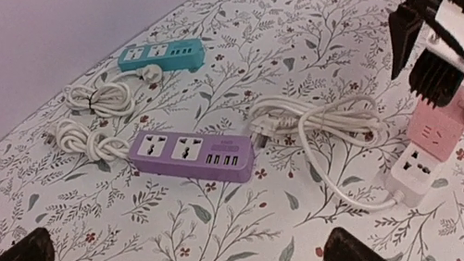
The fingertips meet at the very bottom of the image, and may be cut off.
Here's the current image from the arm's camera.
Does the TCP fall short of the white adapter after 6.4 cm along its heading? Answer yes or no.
yes

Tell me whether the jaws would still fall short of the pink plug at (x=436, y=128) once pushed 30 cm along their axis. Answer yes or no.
no

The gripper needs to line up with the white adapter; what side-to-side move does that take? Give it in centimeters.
24.0 to the right

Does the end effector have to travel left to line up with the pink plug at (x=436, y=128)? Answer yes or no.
no

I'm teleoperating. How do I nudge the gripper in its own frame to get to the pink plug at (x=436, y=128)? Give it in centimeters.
25.0 to the right, 5.4 down, 14.9 forward

